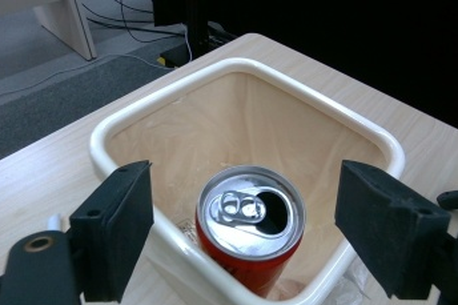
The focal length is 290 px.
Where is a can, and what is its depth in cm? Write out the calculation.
Pixel: (249, 215)
Edge pixels: (201, 192), (294, 251)
Apparent size = √((294 − 201)² + (251 − 192)²) = 110 px
True size ≈ 5.4 cm
Depth = focal length × true size ÷ apparent size = 290 × 5.4 ÷ 110 = 14.2 cm
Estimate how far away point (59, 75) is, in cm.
146.5
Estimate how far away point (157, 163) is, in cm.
23.5
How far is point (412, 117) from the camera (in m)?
0.444
